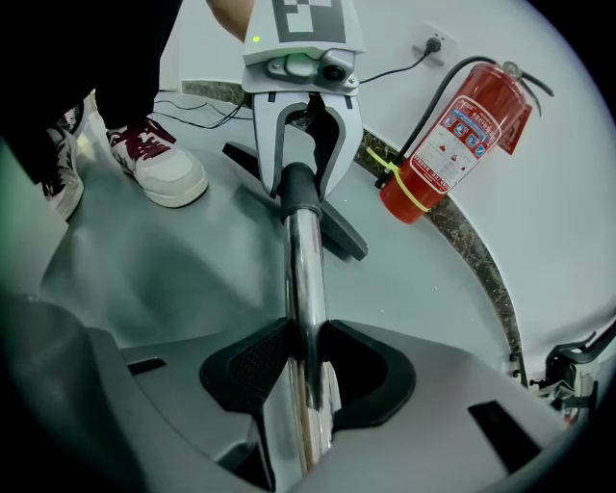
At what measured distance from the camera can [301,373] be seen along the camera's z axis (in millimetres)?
82

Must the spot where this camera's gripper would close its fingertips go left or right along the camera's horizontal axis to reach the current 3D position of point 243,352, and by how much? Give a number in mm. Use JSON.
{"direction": "left", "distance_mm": 25}

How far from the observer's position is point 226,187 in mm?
229

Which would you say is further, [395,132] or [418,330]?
[395,132]

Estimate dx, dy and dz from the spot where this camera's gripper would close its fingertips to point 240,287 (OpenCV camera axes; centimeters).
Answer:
(-7.9, -0.4, 6.2)

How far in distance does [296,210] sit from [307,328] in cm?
9.2

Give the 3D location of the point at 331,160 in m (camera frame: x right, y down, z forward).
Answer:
(0.024, -0.091, 0.136)

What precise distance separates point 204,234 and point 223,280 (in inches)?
2.99

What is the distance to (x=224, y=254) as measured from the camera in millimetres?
180

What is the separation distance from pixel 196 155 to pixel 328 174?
319 millimetres

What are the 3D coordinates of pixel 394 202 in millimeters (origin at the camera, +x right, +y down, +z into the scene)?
(217, -116, 330)

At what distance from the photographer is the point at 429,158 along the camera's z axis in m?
0.220

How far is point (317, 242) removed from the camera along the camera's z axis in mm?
114

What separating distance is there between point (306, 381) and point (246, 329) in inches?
3.94

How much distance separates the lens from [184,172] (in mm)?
161

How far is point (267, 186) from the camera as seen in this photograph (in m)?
0.131

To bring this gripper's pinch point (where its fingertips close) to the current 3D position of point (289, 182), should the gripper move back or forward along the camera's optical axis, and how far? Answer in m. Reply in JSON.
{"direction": "forward", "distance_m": 0.022}

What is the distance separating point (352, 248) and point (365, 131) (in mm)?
383

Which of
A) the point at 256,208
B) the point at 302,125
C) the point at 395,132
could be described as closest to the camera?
the point at 256,208

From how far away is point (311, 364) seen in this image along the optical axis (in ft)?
0.274

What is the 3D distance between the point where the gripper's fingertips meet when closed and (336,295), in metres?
0.108

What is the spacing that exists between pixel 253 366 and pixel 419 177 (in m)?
0.400

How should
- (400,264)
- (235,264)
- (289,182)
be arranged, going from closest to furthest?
(289,182)
(235,264)
(400,264)

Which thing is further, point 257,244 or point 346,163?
point 257,244

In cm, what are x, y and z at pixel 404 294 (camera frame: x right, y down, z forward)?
(18.2, 8.7, 24.0)

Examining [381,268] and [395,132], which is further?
[395,132]

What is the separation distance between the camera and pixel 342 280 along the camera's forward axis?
215 mm
